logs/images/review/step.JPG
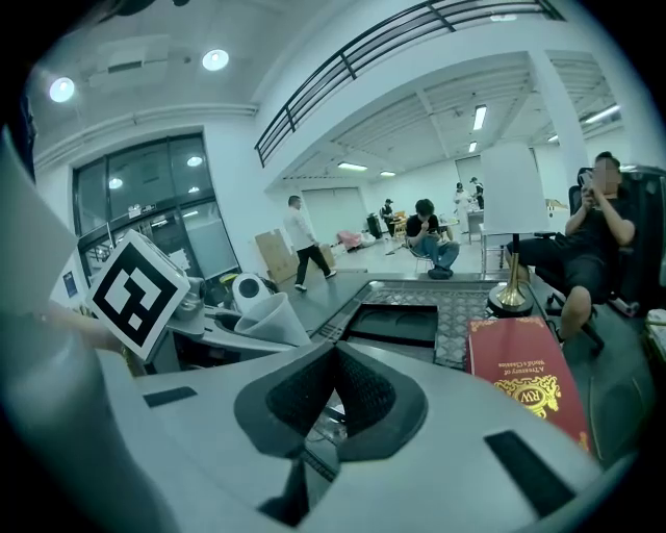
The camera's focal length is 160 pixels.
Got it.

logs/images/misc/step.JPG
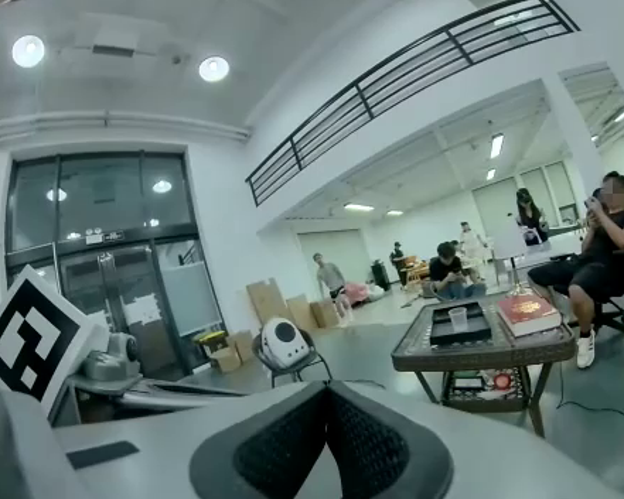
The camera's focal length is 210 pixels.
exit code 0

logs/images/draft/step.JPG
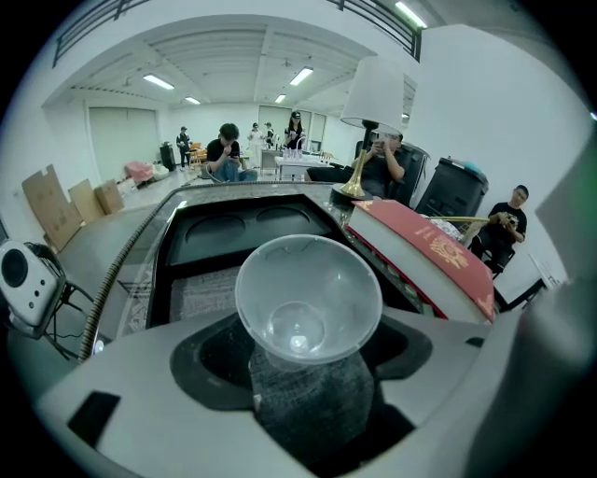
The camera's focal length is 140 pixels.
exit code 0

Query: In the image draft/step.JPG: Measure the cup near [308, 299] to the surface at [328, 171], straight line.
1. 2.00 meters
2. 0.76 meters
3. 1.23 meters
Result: 3
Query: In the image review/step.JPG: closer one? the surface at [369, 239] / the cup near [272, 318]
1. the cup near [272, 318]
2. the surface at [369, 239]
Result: 1
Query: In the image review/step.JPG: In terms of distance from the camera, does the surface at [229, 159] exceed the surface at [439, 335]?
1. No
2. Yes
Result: 2
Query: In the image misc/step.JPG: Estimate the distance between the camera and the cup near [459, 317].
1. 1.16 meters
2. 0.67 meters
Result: 2
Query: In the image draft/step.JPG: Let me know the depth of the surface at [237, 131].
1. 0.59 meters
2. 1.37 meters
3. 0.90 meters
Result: 2
